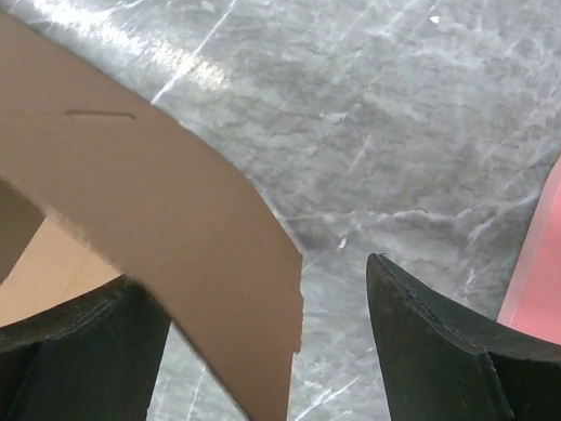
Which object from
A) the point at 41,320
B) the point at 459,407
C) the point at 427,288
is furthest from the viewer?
the point at 427,288

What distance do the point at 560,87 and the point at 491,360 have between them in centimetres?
27.1

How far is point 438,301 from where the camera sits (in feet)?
0.321

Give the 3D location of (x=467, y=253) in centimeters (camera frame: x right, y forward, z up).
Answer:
(12.6, 28.6, -2.9)

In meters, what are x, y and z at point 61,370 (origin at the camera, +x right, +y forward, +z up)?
(-0.039, 0.074, -0.028)

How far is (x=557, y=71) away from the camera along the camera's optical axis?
0.865ft

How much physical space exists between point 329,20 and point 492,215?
16.6 cm

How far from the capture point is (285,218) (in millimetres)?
287

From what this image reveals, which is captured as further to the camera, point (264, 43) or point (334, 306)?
point (334, 306)

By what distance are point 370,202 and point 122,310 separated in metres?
0.208

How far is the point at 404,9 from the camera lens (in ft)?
0.857

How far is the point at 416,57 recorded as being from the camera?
26.6cm

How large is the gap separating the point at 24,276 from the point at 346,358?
9.30 inches

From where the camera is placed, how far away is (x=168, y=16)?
0.880 ft

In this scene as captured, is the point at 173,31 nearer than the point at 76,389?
No

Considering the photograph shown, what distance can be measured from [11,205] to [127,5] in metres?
0.152

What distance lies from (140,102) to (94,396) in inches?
8.44

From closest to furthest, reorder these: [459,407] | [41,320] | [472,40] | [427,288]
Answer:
[459,407] → [41,320] → [427,288] → [472,40]

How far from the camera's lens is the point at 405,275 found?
0.396ft

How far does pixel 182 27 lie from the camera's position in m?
0.269

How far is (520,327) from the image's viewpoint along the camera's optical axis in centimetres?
26.4

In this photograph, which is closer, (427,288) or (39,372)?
(39,372)

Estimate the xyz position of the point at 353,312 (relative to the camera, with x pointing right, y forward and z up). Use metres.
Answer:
(0.051, 0.296, -0.071)
